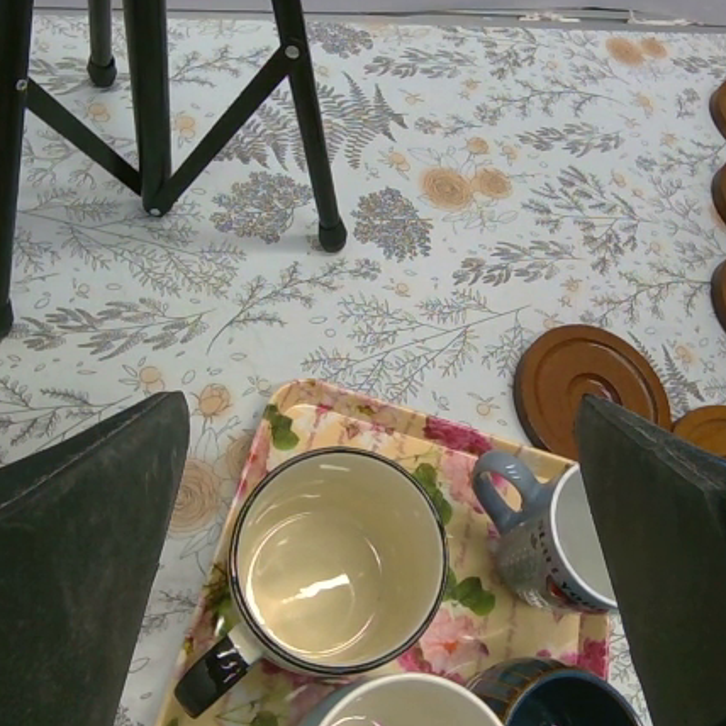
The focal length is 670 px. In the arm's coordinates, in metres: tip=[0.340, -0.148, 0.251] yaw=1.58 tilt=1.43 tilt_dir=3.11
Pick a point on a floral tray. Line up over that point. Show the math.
Floral tray: pixel (482, 628)
Where the gripper would land: (263, 587)
Offset right in the picture ≈ 0.118 m
Offset up in the picture ≈ -0.013 m
Picture right, in the arm's axes = (cos(yaw), sin(yaw)) = (cos(1.58), sin(1.58)) = (-0.009, 1.000)
Picture up, in the arm's axes = (-sin(yaw), cos(yaw)) = (-1.000, -0.009)
Move = offset right × picture right + offset up × picture up = 0.118 × (-0.009, 1.000) + (-0.013) × (-1.000, -0.009) = (0.012, 0.118) m
Goal = tip + move = (0.340, -0.148) + (0.012, 0.118) = (0.352, -0.030) m
Distance to move = √(0.012² + 0.118²) = 0.119 m
Lined up before the move (within 0.02 m)? 0.119 ≥ 0.02, so no
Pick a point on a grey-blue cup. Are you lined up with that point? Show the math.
Grey-blue cup: pixel (550, 560)
Where the gripper would land: (263, 587)
Offset right in the picture ≈ 0.118 m
Offset up in the picture ≈ 0.006 m
Picture right, in the arm's axes = (cos(yaw), sin(yaw)) = (cos(1.58), sin(1.58)) = (-0.009, 1.000)
Picture up, in the arm's axes = (-sin(yaw), cos(yaw)) = (-1.000, -0.009)
Move = offset right × picture right + offset up × picture up = 0.118 × (-0.009, 1.000) + 0.006 × (-1.000, -0.009) = (-0.007, 0.118) m
Goal = tip + move = (0.340, -0.148) + (-0.007, 0.118) = (0.333, -0.030) m
Distance to move = √((-0.007)² + 0.118²) = 0.118 m
Lined up (within 0.02 m)? 0.118 ≥ 0.02, so no
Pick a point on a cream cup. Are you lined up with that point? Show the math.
Cream cup: pixel (340, 545)
Where the gripper would land: (263, 587)
Offset right in the picture ≈ 0.037 m
Offset up in the picture ≈ 0.024 m
Picture right, in the arm's axes = (cos(yaw), sin(yaw)) = (cos(1.58), sin(1.58)) = (-0.009, 1.000)
Picture up, in the arm's axes = (-sin(yaw), cos(yaw)) = (-1.000, -0.009)
Move = offset right × picture right + offset up × picture up = 0.037 × (-0.009, 1.000) + 0.024 × (-1.000, -0.009) = (-0.024, 0.037) m
Goal = tip + move = (0.340, -0.148) + (-0.024, 0.037) = (0.316, -0.111) m
Distance to move = √((-0.024)² + 0.037²) = 0.044 m
Lined up (within 0.02 m)? 0.044 ≥ 0.02, so no
